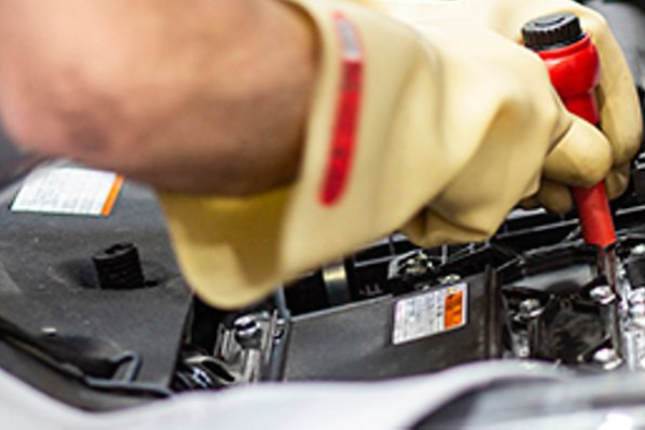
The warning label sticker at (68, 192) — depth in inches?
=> The warning label sticker at (68, 192) sits about 50.5 inches away.
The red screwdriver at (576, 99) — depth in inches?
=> The red screwdriver at (576, 99) sits about 46.0 inches away.
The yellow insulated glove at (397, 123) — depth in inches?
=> The yellow insulated glove at (397, 123) sits about 38.8 inches away.
